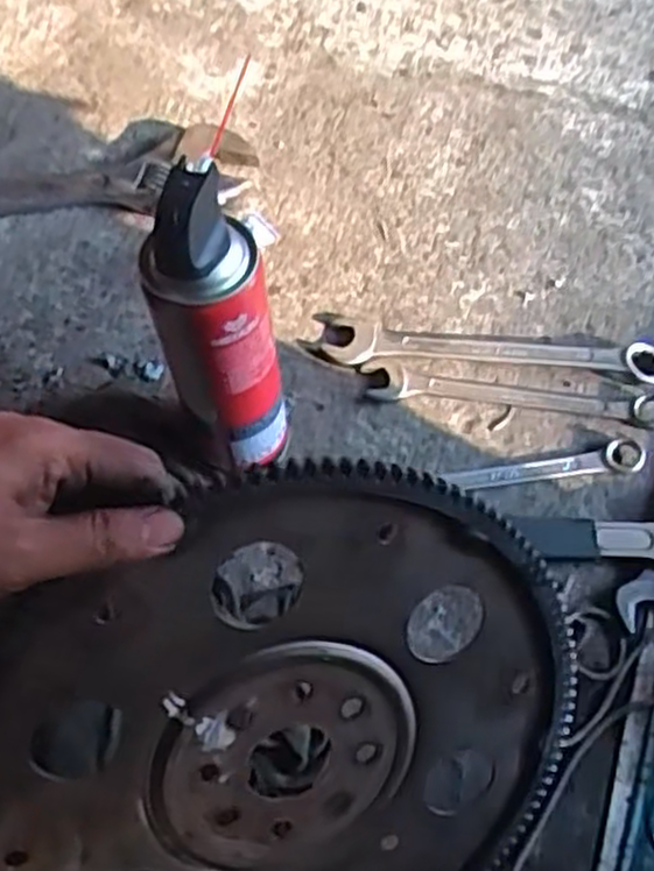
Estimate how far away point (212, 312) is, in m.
0.483
